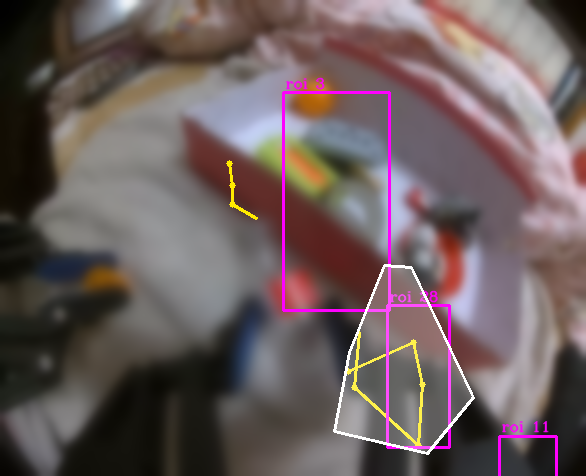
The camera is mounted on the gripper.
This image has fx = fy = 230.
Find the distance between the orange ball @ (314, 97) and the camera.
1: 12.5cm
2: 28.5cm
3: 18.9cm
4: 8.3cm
3

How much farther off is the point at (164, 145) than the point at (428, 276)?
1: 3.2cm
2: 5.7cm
1

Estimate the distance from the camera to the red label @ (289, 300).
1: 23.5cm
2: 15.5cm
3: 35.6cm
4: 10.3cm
4

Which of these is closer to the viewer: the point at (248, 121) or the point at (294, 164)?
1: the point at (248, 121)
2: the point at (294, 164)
2

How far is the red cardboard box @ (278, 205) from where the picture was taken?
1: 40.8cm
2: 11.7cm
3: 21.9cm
2

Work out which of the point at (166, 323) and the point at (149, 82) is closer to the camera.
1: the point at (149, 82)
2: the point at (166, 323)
2

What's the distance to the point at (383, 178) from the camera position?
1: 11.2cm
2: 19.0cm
2

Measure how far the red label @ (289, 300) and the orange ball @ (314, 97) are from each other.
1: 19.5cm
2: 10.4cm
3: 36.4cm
1

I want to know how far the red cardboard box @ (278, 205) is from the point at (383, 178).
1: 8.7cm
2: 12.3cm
2

